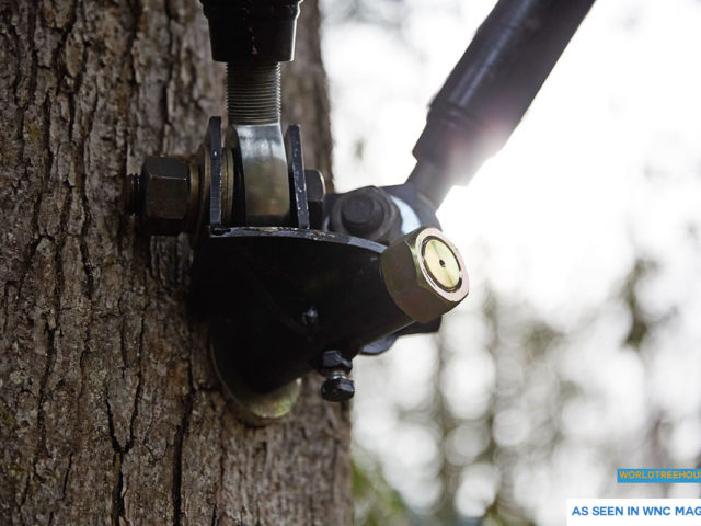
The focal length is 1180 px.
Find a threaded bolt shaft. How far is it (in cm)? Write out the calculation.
Position in the image: (253, 93)
Endpoints: (250, 66), (256, 123)
Span in pixels = √((256 - 250)² + (123 - 66)²) = 57 px
Real span ≈ 3.7 cm
Depth = focal length · real span / span in pixels = 1180 · 3.7 / 57 = 76.6 cm
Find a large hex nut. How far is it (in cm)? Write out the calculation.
Position in the image: (424, 274)
Endpoints: (408, 233), (441, 313)
Span in pixels = √((441 - 408)² + (313 - 233)²) = 87 px
Real span ≈ 5.0 cm
Depth = focal length · real span / span in pixels = 1180 · 5.0 / 87 = 67.8 cm
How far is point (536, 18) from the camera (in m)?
0.76
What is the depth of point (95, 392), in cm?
73.8
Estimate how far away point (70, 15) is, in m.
0.85
